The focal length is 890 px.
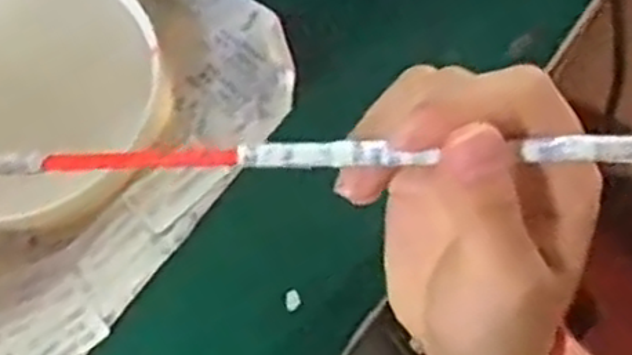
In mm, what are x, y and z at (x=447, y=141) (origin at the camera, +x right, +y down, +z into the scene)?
(35, -10, 243)

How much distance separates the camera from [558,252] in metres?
0.275

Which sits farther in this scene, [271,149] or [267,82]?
[267,82]

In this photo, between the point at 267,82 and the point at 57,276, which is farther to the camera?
the point at 267,82

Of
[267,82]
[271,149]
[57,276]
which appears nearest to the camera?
[271,149]

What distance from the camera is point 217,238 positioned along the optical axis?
0.332 meters

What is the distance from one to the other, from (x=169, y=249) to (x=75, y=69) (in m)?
0.081

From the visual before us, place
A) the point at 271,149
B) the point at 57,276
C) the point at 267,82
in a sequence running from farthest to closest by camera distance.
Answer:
the point at 267,82 → the point at 57,276 → the point at 271,149

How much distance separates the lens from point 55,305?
0.320 meters

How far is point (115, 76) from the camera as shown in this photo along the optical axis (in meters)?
0.341

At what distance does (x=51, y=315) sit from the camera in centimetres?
31.9

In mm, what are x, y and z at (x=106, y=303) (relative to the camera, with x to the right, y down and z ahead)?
(-76, 46, 320)

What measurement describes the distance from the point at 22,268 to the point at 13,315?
0.018 m

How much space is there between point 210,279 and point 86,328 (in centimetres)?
4.8

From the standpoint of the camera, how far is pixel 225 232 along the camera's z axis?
1.090 feet

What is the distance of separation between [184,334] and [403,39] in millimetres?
178

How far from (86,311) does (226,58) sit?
0.118 metres

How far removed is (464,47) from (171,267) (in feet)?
0.570

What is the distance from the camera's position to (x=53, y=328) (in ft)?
1.037

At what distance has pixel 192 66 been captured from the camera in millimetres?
365

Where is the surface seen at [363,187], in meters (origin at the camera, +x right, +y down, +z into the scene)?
(0.014, 0.003, 0.263)

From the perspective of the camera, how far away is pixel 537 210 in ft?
0.890
